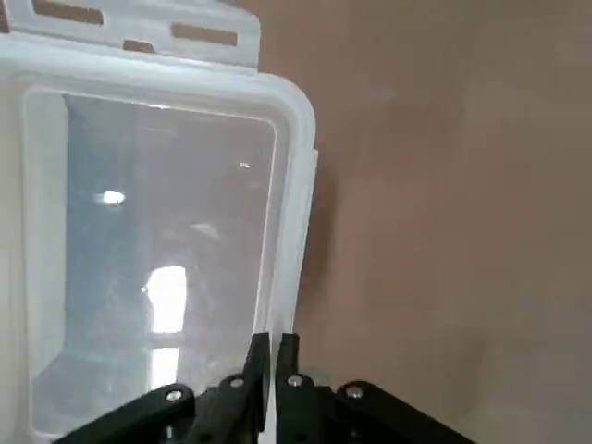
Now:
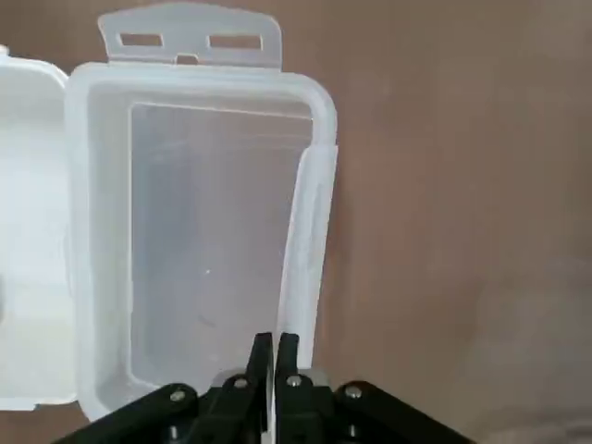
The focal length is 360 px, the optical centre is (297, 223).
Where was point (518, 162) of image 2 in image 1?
[542, 194]
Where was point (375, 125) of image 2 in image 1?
[368, 138]
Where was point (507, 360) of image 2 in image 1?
[514, 430]
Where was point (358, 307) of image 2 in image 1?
[336, 355]
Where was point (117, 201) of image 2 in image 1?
[23, 212]
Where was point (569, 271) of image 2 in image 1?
out of view
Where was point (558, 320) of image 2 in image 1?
[579, 387]
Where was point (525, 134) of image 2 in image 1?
[553, 161]
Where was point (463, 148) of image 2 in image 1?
[476, 173]
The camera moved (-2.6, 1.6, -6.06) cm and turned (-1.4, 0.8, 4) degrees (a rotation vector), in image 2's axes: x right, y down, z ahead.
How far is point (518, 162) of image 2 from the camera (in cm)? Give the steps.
Match in image 1: (542, 194)
Lens distortion: small
Without the rotation = (542, 194) rotated by (1.4, -0.8, -4) degrees = (532, 169)
Disparity in x = 532 − 518 = 14 px
Pixels from centre = 532 − 297 = 235 px
Depth = (focal length × move right − pixels from centre × move ahead) / disparity = (360 × (-2.6) − 235 × (-6.06)) / 14 = (-936 − (-1424.1)) / 14 = 488.1 / 14 = 34.9 cm
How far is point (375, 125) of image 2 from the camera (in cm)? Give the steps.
Match in image 1: (368, 138)
Lens distortion: small
Without the rotation = (368, 138) rotated by (1.4, -0.8, -4) degrees = (357, 124)
Disparity in x = 357 − 375 = -18 px
Pixels from centre = 357 − 297 = 60 px
Depth = (focal length × move right − pixels from centre × move ahead) / disparity = (360 × (-2.6) − 60 × (-6.06)) / (-18) = (-936 − (-363.6)) / (-18) = -572.4 / (-18) = 31.8 cm
